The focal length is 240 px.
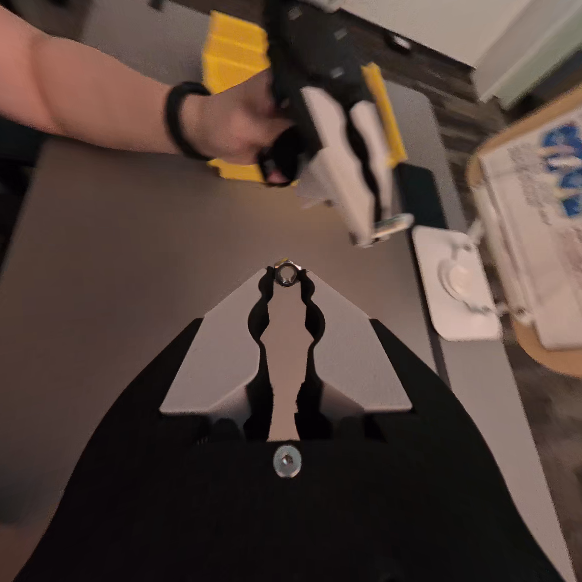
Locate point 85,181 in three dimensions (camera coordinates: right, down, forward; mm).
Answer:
(-272, -145, 323)

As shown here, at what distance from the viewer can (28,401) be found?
241 mm

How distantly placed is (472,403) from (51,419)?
22.37 inches

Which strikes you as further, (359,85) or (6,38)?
(6,38)

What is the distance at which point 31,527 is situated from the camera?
0.217 m

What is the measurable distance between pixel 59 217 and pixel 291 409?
376mm

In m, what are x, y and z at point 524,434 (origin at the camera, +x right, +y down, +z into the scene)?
(0.403, 0.248, 0.421)

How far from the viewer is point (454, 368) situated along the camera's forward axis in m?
0.418

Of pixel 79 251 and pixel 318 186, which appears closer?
pixel 318 186

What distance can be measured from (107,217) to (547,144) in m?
0.575

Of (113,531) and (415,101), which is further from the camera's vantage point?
(415,101)

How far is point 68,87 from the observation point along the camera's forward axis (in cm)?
26.1

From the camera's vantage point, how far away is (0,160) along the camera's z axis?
1.318 feet

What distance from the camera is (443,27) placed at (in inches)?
88.69

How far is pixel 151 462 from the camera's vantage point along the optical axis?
0.053 m

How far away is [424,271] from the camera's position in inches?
18.06

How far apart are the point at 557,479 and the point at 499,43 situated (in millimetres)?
3615

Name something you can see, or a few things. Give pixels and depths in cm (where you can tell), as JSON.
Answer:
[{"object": "small silver hex nut", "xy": [285, 277]}, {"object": "bolt", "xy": [393, 224], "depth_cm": 14.9}, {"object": "sheet holder", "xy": [535, 201], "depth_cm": 31.2}]
